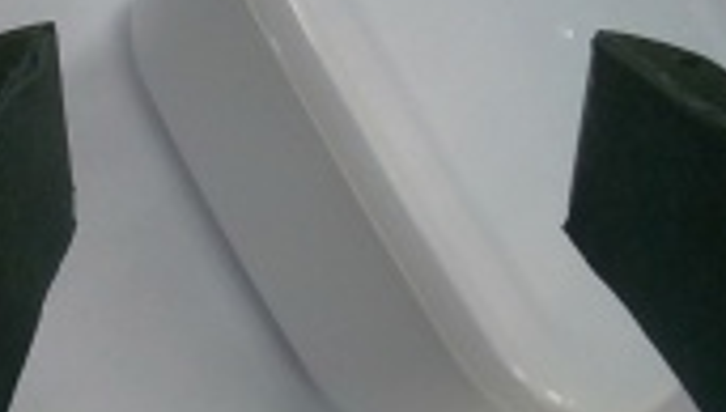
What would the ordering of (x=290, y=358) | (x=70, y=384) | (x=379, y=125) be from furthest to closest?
(x=290, y=358), (x=70, y=384), (x=379, y=125)

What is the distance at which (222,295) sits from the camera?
0.631 feet

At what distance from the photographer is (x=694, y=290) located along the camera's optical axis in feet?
0.297

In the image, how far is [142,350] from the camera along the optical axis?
0.587ft

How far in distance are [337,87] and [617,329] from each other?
0.211 feet

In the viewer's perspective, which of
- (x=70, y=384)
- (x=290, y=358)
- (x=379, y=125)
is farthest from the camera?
(x=290, y=358)

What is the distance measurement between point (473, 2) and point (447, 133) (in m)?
0.029

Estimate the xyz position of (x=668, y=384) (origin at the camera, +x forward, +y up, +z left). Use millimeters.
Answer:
(166, -30, -51)

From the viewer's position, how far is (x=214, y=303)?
191 millimetres

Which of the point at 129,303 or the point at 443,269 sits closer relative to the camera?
the point at 443,269

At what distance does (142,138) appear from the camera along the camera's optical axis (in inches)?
7.52

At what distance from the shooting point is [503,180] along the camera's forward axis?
15.8 cm

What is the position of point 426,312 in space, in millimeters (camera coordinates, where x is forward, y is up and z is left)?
(152, -17, -10)

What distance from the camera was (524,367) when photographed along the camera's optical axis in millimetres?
148

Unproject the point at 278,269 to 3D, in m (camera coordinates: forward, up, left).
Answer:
(0.185, -0.012, 0.017)

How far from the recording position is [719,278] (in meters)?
0.087

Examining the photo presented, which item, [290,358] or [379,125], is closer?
[379,125]

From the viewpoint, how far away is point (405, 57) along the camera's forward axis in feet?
0.502

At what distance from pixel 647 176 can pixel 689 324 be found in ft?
0.051

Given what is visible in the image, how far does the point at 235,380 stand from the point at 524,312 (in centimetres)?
6.6

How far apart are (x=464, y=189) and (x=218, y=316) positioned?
0.065 m

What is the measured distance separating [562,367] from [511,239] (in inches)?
0.84
